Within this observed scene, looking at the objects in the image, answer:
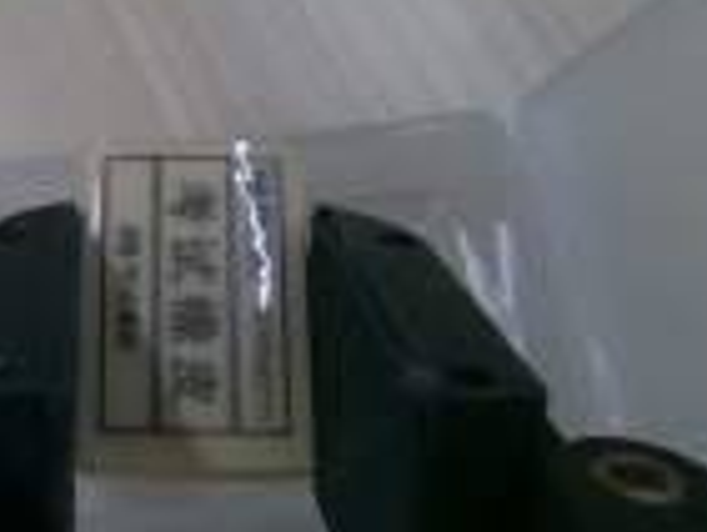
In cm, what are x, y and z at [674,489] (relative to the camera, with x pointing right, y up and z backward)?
(1.8, -1.3, -7.2)

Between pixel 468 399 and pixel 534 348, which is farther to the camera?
pixel 534 348

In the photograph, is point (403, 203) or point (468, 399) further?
point (403, 203)

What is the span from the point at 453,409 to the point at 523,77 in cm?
10.3

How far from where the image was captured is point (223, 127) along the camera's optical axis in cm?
15.2

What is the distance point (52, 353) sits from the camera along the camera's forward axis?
6.9 centimetres

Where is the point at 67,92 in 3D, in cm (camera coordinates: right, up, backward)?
(-4.0, 2.4, -14.9)

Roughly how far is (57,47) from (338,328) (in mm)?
86

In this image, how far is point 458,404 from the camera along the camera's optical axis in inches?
2.72

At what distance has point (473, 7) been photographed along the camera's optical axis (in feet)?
0.55

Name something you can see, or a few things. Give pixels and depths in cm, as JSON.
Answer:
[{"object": "cream eraser", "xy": [193, 293], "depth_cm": 8.9}]

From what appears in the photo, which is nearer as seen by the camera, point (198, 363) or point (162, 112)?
point (198, 363)

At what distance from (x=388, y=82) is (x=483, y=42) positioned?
0.052 feet

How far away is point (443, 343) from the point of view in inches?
2.96

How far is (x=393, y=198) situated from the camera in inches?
6.06

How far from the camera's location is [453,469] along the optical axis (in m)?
0.07

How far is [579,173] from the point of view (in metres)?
0.16
